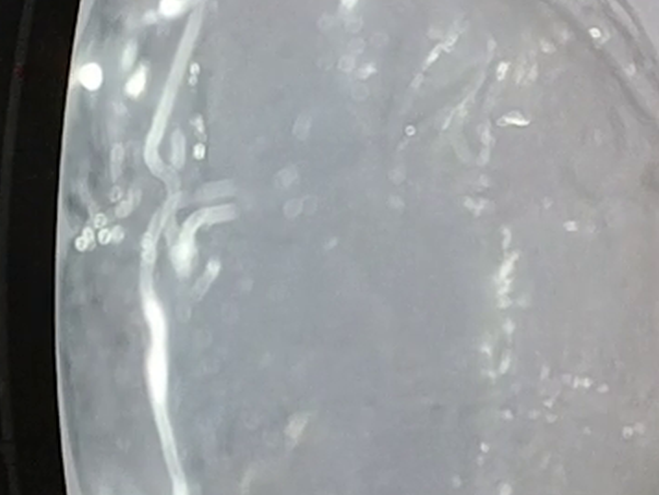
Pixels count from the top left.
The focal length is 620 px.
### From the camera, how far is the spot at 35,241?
Somewhere near 184.1cm.

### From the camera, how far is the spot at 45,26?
Somewhere near 189.5cm.

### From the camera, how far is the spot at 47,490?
Somewhere near 181.2cm.

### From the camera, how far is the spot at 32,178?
Somewhere near 184.9cm.

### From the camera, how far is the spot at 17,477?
Somewhere near 183.4cm.

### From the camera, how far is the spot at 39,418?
Somewhere near 182.5cm.

